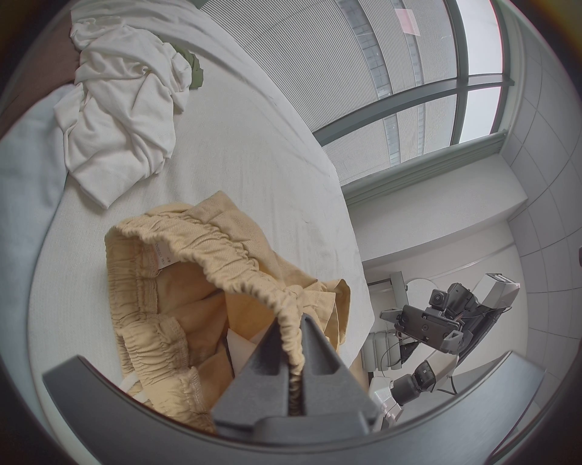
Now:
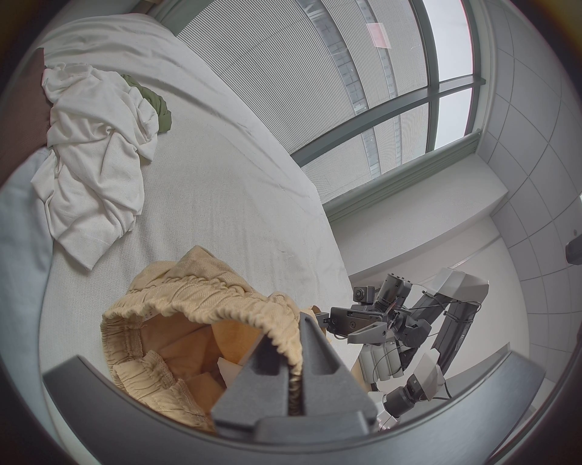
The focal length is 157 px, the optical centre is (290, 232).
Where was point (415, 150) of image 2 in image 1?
[438, 142]
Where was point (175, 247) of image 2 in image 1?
[204, 196]
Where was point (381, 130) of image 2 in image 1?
[404, 118]
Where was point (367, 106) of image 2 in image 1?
[392, 92]
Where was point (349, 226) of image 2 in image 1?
[364, 212]
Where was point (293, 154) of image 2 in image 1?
[314, 133]
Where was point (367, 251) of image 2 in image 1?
[379, 239]
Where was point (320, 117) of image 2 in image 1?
[344, 98]
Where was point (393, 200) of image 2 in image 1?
[411, 190]
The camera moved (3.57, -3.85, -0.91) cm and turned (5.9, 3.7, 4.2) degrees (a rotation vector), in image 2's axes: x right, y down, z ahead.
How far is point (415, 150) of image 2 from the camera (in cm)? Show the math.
Match in image 1: (438, 142)
Lens distortion: too large to triangulate
Depth by eye ≈ 144.5 cm
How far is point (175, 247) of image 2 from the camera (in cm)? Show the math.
Match in image 1: (204, 196)
Lens distortion: too large to triangulate
Depth by eye ≈ 18.4 cm
